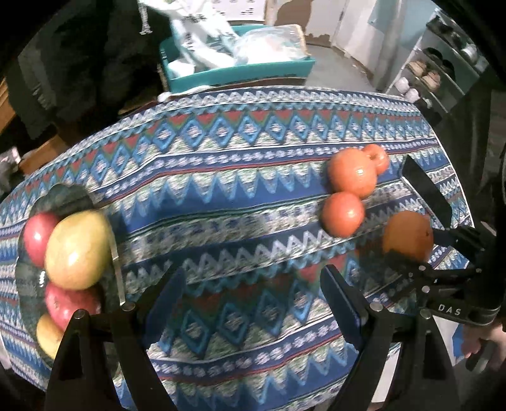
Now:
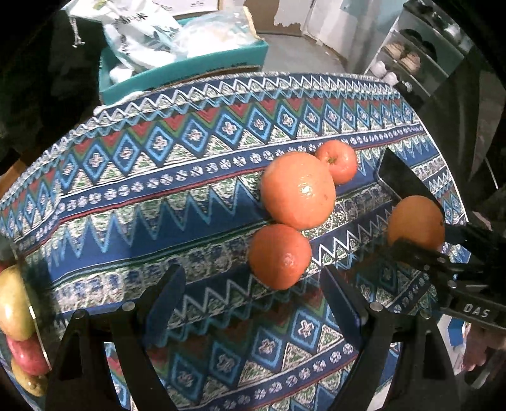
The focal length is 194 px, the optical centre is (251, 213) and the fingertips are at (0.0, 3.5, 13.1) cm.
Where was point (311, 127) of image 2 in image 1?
[354, 133]
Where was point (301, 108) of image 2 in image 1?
[347, 118]
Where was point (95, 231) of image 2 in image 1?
[197, 186]
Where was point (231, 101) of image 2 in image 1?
[300, 107]
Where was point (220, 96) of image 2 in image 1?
[292, 102]
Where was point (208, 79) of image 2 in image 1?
[281, 86]
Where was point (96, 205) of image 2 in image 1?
[197, 166]
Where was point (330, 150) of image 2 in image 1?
[371, 151]
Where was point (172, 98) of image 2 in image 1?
[255, 96]
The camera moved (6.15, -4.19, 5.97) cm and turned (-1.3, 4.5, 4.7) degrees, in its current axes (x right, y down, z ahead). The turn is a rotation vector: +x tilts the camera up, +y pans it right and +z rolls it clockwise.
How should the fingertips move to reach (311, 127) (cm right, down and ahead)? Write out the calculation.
Same point in image 1: (354, 133)
Lens distortion: too large to triangulate
Depth ~ 21.5 cm
Right of the camera ~ 7.3 cm
Down from the camera ~ -10.7 cm
Offset = (right, down, depth) - fingertips = (7.3, -10.7, 21.5) - (0.0, 3.5, 13.1) = (7.3, -14.2, 8.4) cm
Between the fingers? no
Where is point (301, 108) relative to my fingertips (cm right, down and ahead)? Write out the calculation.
Same point in image 1: (347, 118)
Lens distortion: too large to triangulate
Depth ~ 21.3 cm
Right of the camera ~ 6.2 cm
Down from the camera ~ -13.2 cm
Offset = (right, down, depth) - fingertips = (6.2, -13.2, 21.3) - (0.0, 3.5, 13.1) = (6.2, -16.7, 8.2) cm
Between the fingers? no
